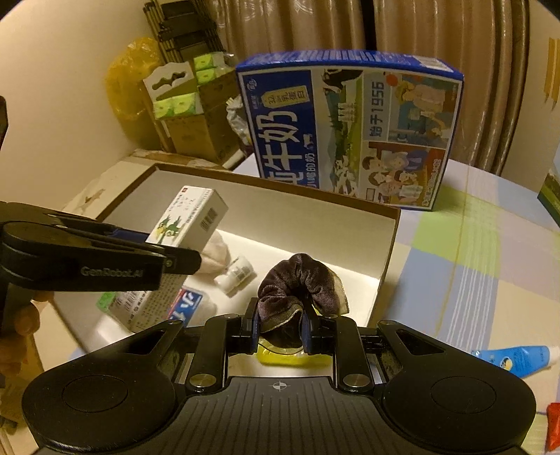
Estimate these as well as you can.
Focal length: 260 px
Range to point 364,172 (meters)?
Estimated at 0.351 meters.
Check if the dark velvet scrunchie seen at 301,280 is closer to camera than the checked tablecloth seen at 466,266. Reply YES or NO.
YES.
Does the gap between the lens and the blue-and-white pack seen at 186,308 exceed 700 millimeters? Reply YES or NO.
NO.
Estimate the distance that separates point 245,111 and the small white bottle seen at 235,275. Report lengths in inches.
I'd say 8.4 inches.
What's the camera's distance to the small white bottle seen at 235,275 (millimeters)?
The small white bottle seen at 235,275 sits about 317 millimeters away.
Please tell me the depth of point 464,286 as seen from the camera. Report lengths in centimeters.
Its depth is about 27.9 centimeters.
